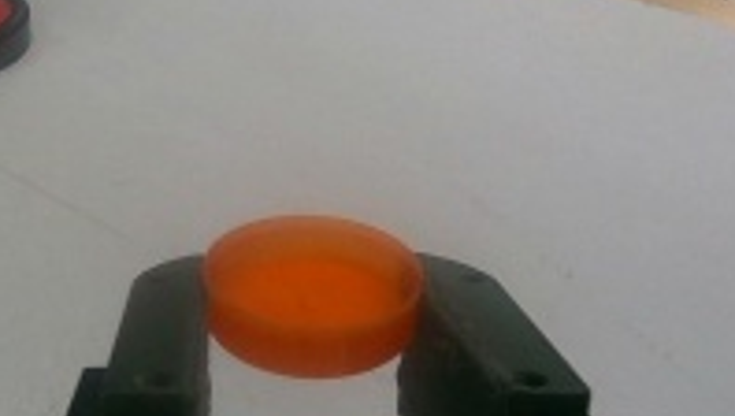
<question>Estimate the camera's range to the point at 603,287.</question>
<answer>about 0.244 meters</answer>
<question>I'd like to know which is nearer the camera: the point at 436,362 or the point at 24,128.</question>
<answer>the point at 436,362</answer>
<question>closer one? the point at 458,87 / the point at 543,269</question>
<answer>the point at 543,269</answer>
